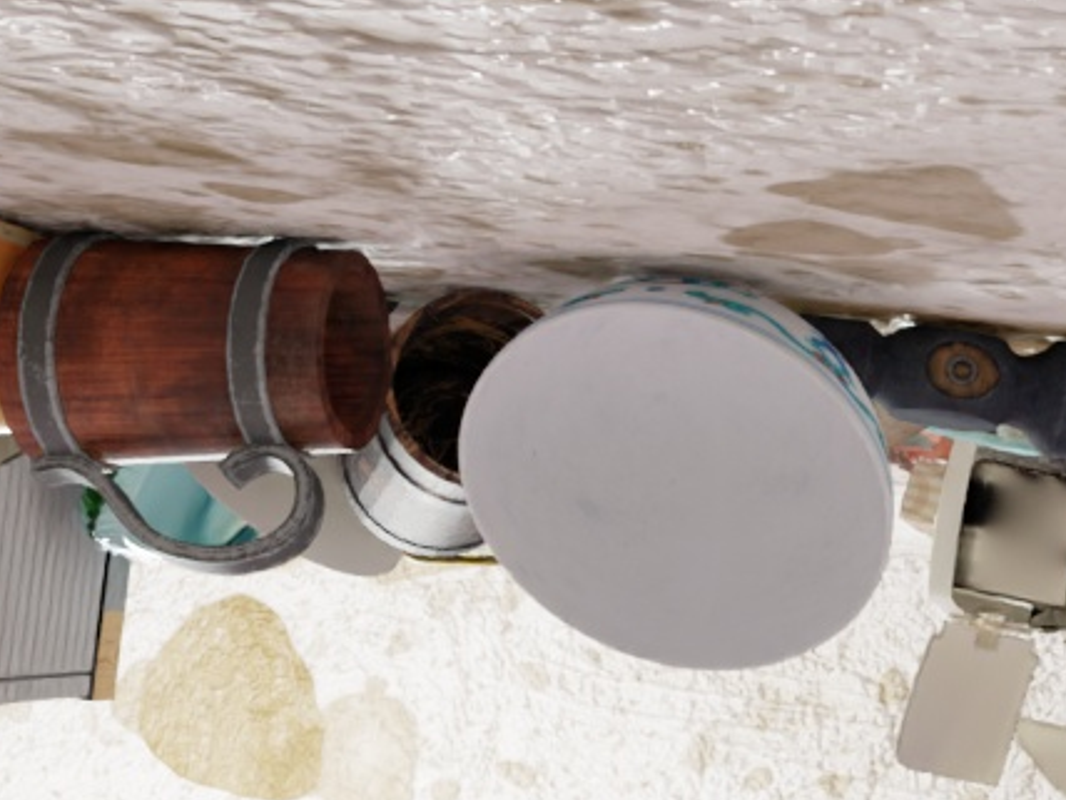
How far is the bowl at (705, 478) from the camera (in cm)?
76.3
